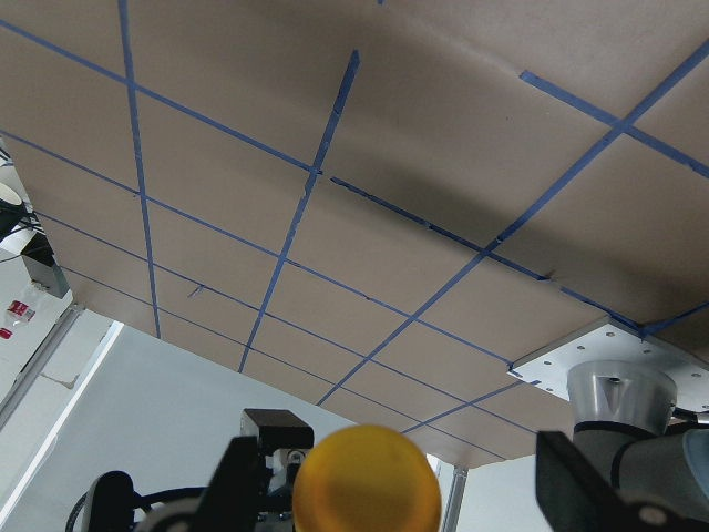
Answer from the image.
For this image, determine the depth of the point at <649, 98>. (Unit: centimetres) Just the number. 42.7
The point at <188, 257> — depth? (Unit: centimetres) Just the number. 95.3
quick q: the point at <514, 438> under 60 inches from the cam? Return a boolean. true
